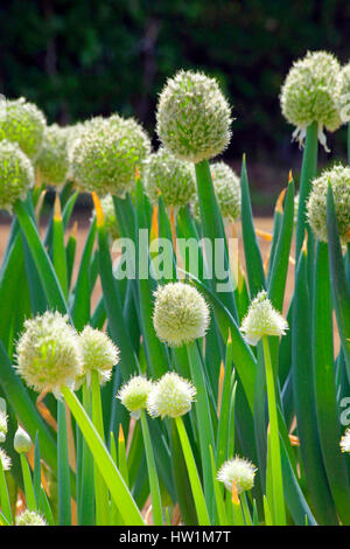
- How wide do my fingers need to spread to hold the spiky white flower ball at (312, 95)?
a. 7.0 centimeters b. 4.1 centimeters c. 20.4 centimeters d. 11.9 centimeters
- b
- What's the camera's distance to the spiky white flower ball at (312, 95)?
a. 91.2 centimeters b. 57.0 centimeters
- a
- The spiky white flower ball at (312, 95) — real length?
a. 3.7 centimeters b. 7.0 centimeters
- b
